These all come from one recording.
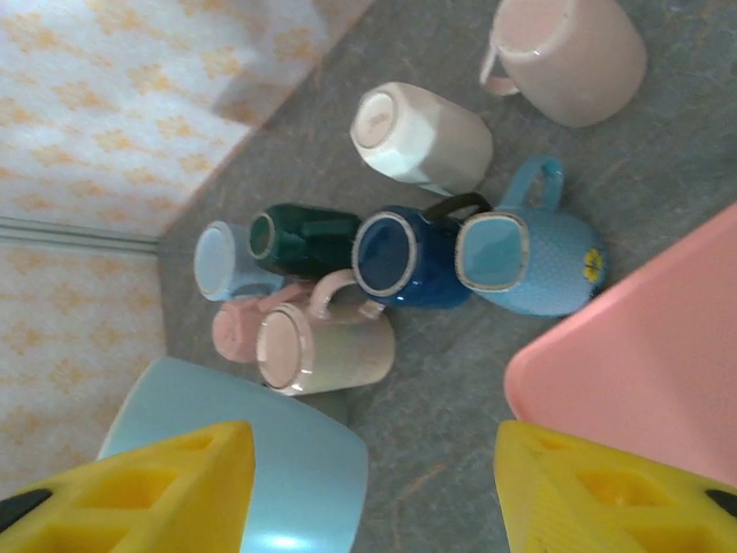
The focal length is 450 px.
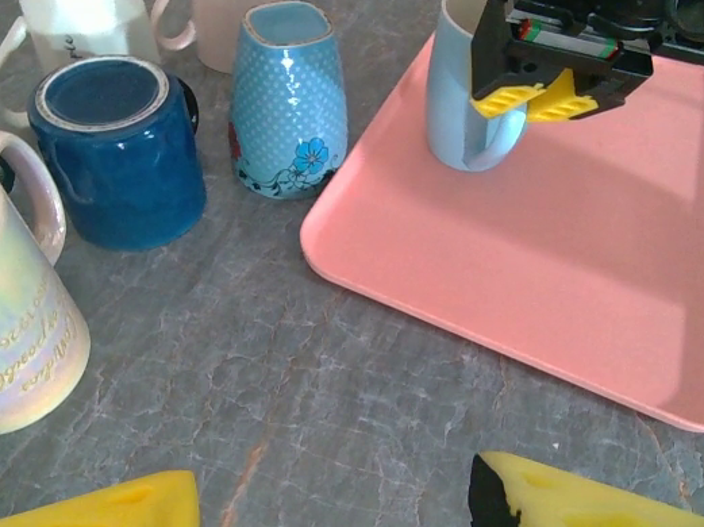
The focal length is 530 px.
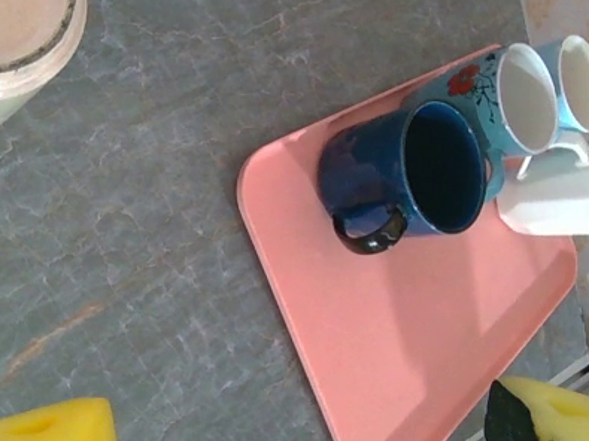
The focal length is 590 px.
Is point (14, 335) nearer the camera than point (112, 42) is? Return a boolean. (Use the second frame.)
true
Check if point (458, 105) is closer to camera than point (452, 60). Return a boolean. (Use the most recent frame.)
true
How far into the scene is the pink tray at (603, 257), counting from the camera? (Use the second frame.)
The camera depth at the pink tray at (603, 257) is 35.7 centimetres.
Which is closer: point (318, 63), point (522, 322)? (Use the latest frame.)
Between point (318, 63) and point (522, 322), the one more in the foreground is point (318, 63).
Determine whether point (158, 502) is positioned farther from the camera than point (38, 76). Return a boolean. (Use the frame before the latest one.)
false
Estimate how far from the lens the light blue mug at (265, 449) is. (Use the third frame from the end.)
From the lens, the light blue mug at (265, 449) is about 18.1 centimetres away.
